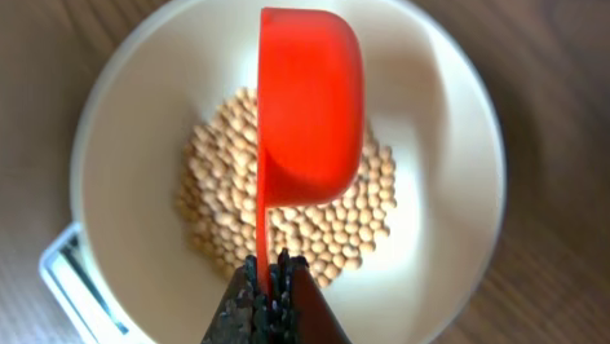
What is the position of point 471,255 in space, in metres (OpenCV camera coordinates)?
(0.059, 0.030, 0.160)

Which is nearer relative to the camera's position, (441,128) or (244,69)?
(441,128)

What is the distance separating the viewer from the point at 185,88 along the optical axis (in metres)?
0.21

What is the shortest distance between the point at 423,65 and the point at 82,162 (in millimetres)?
149

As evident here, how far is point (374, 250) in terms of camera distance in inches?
8.39

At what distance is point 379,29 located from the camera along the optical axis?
0.18 metres

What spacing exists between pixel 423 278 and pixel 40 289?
0.23 metres

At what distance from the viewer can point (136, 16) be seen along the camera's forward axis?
28.5 centimetres

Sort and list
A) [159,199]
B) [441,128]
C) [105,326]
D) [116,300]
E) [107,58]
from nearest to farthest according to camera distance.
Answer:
[116,300] < [441,128] < [159,199] < [105,326] < [107,58]

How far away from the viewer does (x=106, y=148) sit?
17.4 centimetres

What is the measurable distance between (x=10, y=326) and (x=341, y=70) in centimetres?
27.5

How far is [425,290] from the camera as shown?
17.0 centimetres

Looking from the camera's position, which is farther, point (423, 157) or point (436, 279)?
point (423, 157)

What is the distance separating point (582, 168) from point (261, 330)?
25.6 cm

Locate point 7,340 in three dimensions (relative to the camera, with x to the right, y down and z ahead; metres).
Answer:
(-0.190, 0.108, 0.253)

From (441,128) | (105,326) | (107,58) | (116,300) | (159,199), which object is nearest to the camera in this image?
(116,300)

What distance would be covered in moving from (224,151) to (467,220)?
12.0 cm

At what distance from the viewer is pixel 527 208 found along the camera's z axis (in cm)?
25.9

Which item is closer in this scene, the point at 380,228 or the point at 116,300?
the point at 116,300

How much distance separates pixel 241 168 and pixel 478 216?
0.11 meters

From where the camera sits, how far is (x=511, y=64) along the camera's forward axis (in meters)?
0.27

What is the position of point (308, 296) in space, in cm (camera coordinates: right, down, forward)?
(0.0, 2.2, 7.5)

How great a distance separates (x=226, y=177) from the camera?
219mm
